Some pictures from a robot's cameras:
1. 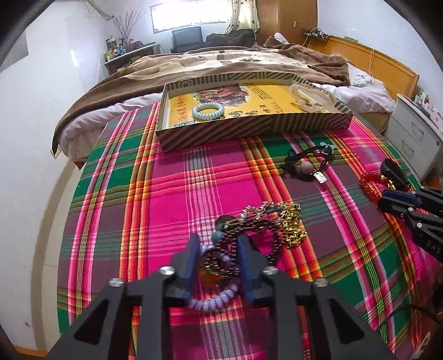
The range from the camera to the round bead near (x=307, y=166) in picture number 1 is 6.6 inches.
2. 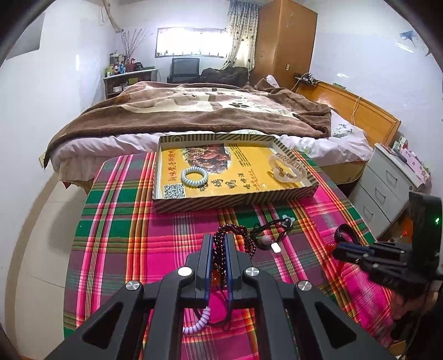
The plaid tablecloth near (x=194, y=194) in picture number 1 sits 6.7 inches from the camera.
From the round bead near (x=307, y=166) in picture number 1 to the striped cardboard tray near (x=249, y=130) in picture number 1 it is 3.5 inches.
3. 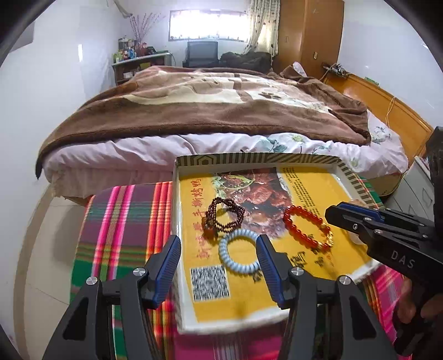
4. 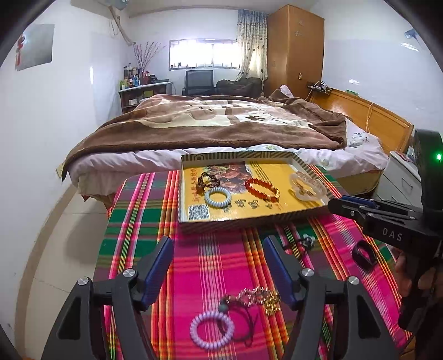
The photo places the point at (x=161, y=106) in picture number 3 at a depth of 22.1 inches.
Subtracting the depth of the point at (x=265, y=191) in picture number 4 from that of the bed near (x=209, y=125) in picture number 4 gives 20.0 inches.
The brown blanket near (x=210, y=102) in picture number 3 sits 24.6 inches from the camera.
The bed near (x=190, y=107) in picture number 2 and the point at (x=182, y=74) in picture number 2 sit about 72.0 inches from each other.
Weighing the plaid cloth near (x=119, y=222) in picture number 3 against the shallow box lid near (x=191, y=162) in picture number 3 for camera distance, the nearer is the plaid cloth.
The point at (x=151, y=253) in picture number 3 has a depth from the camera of 7.3 inches.
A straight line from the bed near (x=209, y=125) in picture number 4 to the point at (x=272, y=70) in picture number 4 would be 78.1 inches long.
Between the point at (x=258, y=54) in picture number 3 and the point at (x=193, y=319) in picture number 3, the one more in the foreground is the point at (x=193, y=319) in picture number 3.
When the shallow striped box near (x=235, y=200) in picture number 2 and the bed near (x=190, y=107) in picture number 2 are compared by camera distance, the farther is the bed.
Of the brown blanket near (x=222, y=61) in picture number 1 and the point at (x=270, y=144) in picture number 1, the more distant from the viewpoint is the brown blanket near (x=222, y=61) in picture number 1.
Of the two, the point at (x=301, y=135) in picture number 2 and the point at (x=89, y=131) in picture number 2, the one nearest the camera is the point at (x=89, y=131) in picture number 2.
